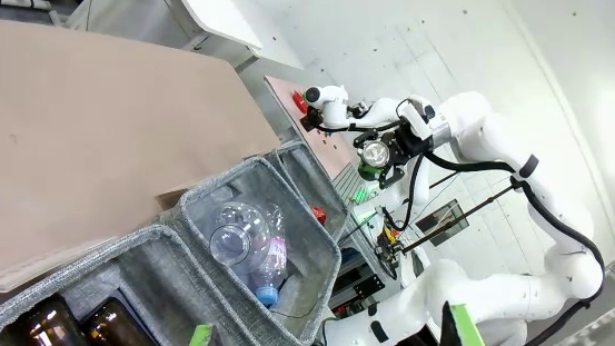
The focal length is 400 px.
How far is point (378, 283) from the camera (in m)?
2.129
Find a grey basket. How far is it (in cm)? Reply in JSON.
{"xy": [306, 249], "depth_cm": 69.8}
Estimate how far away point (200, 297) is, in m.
0.385
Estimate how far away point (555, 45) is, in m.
2.512
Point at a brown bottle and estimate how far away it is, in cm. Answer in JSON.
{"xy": [49, 336], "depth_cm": 23.0}
